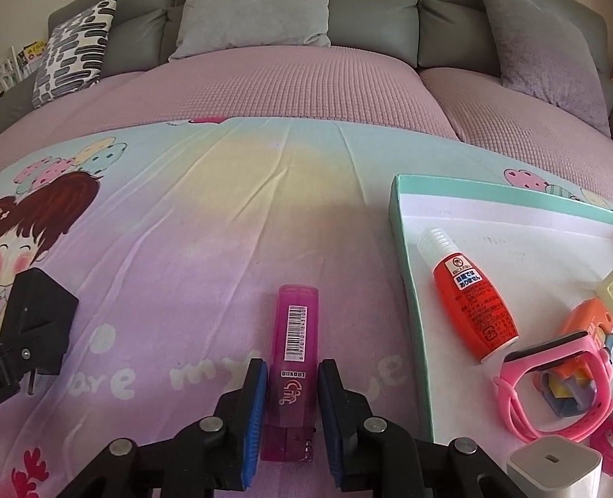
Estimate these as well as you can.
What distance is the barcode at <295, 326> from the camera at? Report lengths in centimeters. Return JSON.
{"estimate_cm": 12.4}

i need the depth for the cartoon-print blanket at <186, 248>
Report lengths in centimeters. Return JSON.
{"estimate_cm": 16.9}

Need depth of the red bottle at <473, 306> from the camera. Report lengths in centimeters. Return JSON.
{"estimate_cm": 11.9}

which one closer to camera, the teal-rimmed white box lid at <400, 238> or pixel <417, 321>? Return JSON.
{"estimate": "pixel <417, 321>"}

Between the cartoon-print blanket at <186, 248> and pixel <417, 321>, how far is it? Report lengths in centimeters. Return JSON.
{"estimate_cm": 13.2}

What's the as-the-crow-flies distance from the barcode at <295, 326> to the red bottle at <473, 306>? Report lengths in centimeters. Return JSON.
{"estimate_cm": 8.1}

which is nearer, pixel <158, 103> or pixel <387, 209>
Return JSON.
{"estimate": "pixel <387, 209>"}

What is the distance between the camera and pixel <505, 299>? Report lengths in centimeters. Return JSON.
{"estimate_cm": 13.9}

